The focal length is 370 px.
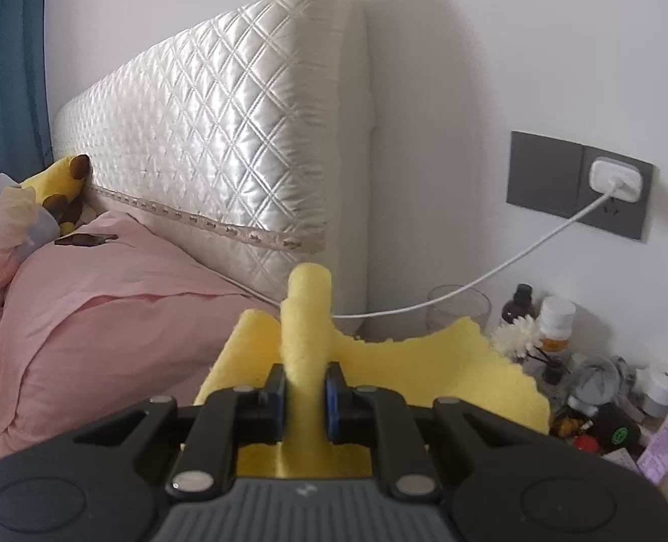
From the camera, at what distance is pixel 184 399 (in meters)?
0.40

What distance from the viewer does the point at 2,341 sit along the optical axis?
36.8cm

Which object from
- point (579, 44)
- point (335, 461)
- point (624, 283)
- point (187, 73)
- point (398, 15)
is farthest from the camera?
point (187, 73)

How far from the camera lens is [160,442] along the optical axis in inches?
2.55

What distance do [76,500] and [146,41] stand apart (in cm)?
103.2

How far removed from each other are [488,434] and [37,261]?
74.7 centimetres

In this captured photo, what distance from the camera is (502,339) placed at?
332 millimetres

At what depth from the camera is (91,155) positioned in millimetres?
909

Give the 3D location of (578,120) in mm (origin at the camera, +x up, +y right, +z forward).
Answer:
(157, 257, 309)

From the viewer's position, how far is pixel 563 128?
32.4cm

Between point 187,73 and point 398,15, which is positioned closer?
point 398,15

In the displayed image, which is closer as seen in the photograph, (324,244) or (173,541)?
(173,541)

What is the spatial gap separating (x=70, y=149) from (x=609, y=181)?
60.86 inches

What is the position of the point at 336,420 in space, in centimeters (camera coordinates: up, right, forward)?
(-3.6, 0.1, 8.6)

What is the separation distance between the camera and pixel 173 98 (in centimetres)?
54.4

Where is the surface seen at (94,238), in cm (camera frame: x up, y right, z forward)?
(6.8, -46.8, 63.4)

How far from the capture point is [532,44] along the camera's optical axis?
1.006 feet

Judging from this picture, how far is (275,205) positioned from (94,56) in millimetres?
1181

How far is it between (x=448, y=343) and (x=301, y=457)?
0.286 ft

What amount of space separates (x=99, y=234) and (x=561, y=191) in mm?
796

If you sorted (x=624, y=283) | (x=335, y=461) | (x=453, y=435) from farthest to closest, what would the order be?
1. (x=624, y=283)
2. (x=335, y=461)
3. (x=453, y=435)

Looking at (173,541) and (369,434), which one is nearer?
(173,541)

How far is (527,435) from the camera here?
66mm
